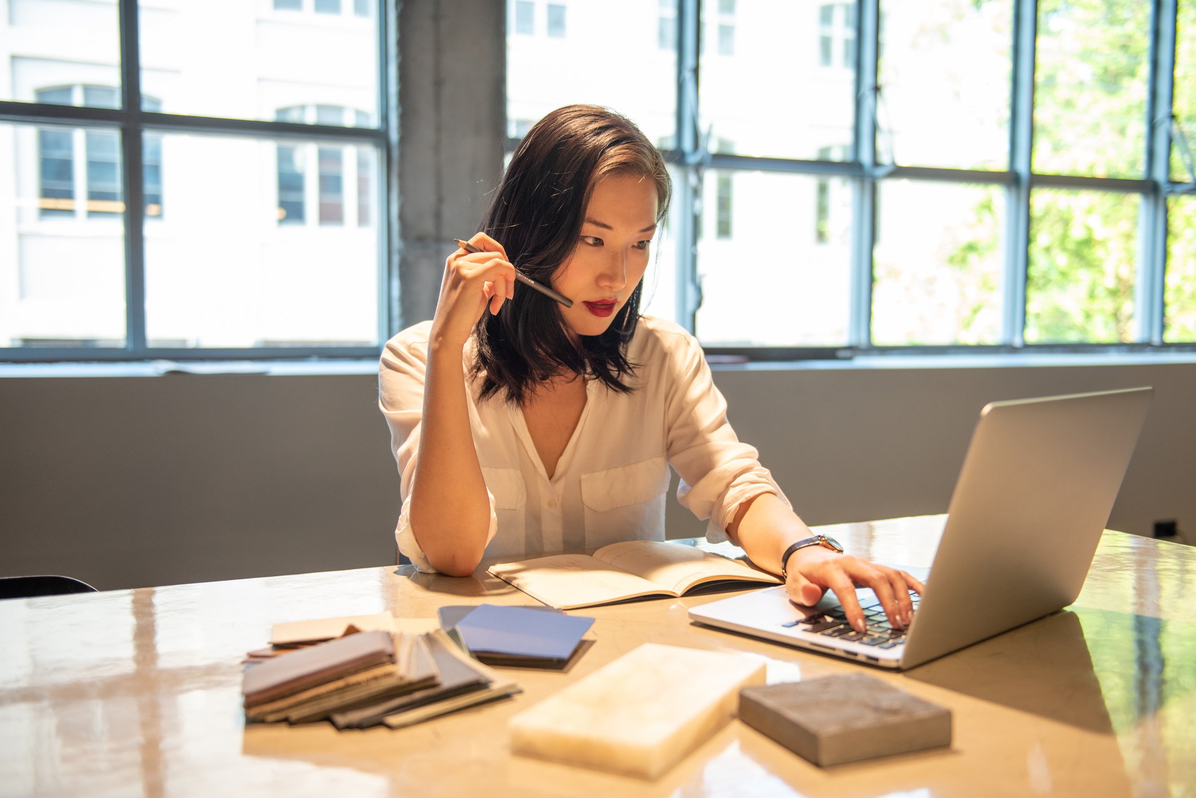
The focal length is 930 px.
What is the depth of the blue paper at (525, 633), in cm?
95.6
